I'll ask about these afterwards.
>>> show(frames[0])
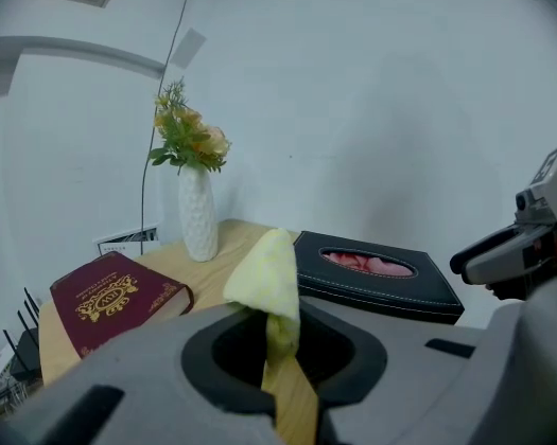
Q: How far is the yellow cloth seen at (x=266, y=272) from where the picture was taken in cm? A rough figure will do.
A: The yellow cloth seen at (x=266, y=272) lies at roughly 9 centimetres from the camera.
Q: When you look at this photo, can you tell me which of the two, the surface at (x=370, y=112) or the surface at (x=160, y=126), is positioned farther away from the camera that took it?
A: Of the two, the surface at (x=370, y=112) and the surface at (x=160, y=126), the farther is the surface at (x=370, y=112).
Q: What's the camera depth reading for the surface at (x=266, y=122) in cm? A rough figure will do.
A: From the viewpoint of this photo, the surface at (x=266, y=122) is 47 centimetres away.
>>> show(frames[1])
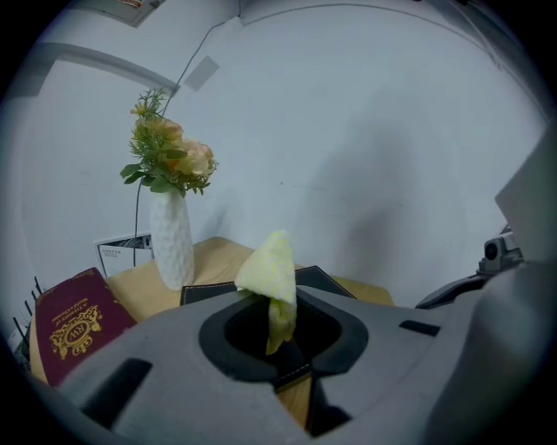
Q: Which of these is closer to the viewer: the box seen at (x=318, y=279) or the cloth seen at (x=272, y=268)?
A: Of the box seen at (x=318, y=279) and the cloth seen at (x=272, y=268), the shallower in depth is the cloth.
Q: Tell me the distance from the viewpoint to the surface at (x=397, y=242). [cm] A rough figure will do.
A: Relative to the camera, the surface at (x=397, y=242) sits at a depth of 28 centimetres.
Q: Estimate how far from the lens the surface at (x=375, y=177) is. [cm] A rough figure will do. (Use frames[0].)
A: By my estimate, the surface at (x=375, y=177) is 37 centimetres from the camera.
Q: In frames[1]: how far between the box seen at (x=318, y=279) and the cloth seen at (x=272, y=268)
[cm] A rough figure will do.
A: As the crow flies, the box seen at (x=318, y=279) to the cloth seen at (x=272, y=268) is 12 centimetres.
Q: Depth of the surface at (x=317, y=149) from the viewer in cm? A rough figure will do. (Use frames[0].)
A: Measured from the camera, the surface at (x=317, y=149) is 42 centimetres away.
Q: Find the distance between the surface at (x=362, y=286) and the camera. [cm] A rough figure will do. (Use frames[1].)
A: In camera coordinates, the surface at (x=362, y=286) has a depth of 31 centimetres.
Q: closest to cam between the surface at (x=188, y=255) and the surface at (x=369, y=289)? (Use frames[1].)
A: Between the surface at (x=188, y=255) and the surface at (x=369, y=289), the one closer to the camera is the surface at (x=188, y=255).
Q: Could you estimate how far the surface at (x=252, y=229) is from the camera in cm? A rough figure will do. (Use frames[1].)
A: The surface at (x=252, y=229) is at a depth of 44 centimetres.
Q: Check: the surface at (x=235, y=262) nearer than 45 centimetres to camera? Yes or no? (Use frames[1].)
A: Yes
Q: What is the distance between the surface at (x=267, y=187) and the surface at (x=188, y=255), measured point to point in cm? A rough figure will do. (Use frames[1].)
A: The segment joining the surface at (x=267, y=187) and the surface at (x=188, y=255) has a length of 29 centimetres.
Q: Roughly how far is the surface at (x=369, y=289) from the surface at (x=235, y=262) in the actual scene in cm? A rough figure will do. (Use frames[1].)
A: The distance separating the surface at (x=369, y=289) and the surface at (x=235, y=262) is roughly 38 centimetres.
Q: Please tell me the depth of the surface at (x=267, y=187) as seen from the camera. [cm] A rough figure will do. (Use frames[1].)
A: Along the camera's viewing axis, the surface at (x=267, y=187) is 40 centimetres out.
